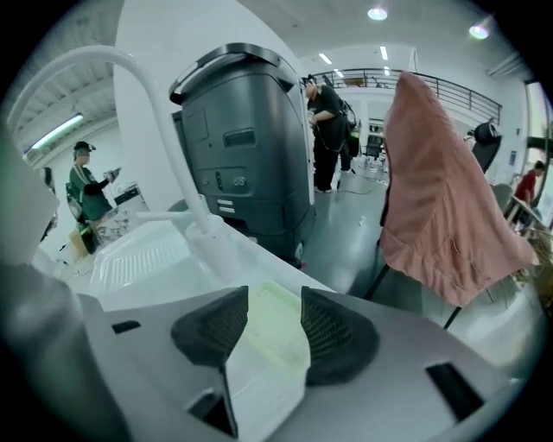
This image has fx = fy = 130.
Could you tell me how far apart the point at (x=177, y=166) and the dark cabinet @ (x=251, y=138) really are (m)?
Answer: 0.37 m
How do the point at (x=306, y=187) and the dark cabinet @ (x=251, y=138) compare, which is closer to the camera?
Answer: the dark cabinet @ (x=251, y=138)
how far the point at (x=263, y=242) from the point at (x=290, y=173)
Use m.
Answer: 0.35 m
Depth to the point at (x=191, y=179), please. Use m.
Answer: 0.12 m
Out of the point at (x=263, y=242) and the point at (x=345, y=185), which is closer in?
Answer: the point at (x=263, y=242)
